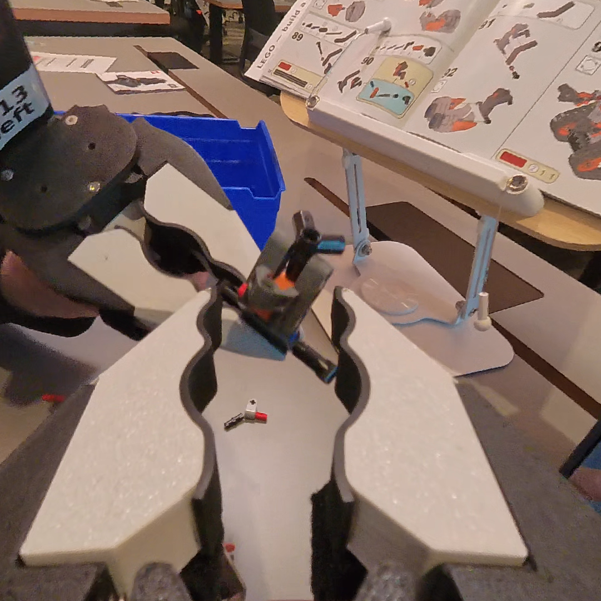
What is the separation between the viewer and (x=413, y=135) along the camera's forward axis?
0.335 m

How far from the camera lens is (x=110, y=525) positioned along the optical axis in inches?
2.42

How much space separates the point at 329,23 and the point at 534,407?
1.287 feet

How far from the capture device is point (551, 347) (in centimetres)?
44.9

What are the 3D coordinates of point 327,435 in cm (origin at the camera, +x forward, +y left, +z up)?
(33.3, -1.9, -10.4)

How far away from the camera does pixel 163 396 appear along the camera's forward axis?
86 millimetres

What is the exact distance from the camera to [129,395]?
86mm

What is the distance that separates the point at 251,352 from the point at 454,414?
0.109m

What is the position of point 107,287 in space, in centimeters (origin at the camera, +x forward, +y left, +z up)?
(18.5, 8.2, 0.4)

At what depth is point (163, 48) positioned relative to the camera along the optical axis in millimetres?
1530

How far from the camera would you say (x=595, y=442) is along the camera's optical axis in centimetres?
27.9

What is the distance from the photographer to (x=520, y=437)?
3.22 inches

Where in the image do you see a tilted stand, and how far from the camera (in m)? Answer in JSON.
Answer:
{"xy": [425, 297], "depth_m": 0.484}

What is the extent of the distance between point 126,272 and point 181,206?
1.55 inches

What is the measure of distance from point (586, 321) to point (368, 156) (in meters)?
0.303
